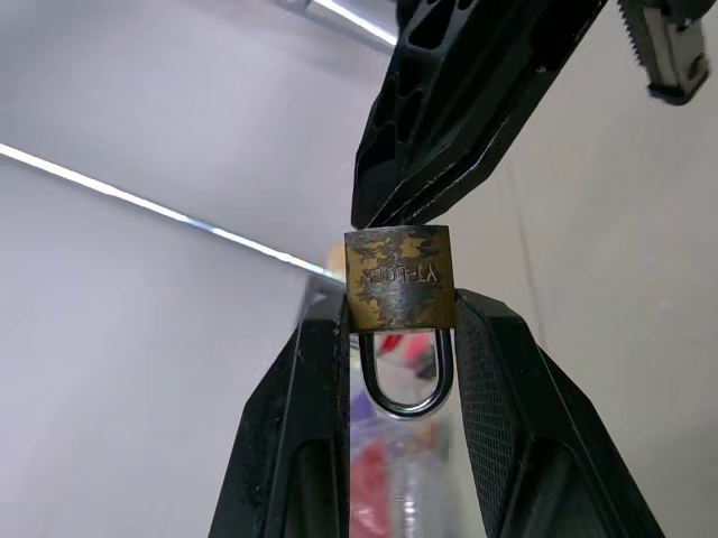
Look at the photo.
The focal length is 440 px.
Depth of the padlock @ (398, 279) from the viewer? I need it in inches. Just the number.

4.0

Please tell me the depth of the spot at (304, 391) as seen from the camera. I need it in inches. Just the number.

2.6

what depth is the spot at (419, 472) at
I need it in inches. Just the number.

13.9

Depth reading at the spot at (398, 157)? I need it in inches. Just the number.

4.1

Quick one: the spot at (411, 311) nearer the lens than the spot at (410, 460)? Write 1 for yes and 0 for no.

1

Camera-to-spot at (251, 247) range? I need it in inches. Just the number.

35.9

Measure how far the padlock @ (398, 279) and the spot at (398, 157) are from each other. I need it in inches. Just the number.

1.1

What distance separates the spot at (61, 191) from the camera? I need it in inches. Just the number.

33.7

